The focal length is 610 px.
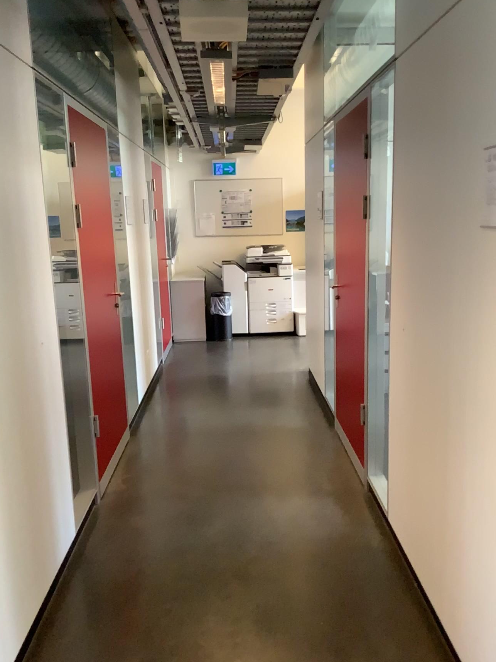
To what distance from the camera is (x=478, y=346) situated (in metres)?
1.75

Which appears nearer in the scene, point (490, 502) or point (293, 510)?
point (490, 502)

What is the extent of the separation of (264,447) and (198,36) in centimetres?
258

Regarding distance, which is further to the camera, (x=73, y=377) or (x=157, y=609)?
(x=73, y=377)

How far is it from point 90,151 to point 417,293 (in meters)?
2.12

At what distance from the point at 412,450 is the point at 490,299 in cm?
98

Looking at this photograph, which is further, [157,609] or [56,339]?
[56,339]

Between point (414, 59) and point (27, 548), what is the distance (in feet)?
7.54

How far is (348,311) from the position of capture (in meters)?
3.74

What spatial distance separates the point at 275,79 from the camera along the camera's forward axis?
133 inches

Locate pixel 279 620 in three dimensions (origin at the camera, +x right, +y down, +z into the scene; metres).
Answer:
(0.12, 1.12, 2.36)

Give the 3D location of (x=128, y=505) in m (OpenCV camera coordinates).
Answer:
(-0.65, 0.95, 3.36)

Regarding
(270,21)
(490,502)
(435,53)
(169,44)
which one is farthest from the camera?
(169,44)

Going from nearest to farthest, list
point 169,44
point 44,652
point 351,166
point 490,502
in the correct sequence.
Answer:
point 490,502
point 44,652
point 169,44
point 351,166

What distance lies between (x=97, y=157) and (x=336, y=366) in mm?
1975

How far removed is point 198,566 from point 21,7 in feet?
8.01

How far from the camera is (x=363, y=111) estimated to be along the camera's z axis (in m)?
3.15

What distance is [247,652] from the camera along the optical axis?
220cm

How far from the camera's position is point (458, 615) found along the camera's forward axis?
78.6 inches

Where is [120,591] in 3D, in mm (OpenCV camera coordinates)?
(-539, 1098, 2579)

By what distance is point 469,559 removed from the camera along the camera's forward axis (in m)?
1.85

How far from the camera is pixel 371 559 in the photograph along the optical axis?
2.75m

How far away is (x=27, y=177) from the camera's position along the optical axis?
2.32 m
